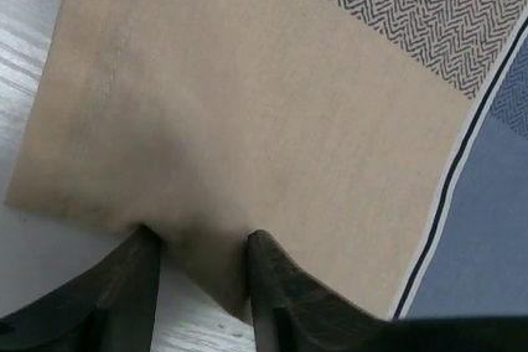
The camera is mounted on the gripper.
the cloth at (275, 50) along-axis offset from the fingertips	4.6 centimeters
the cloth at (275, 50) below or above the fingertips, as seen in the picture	above
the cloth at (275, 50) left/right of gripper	right
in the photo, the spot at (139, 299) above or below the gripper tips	below
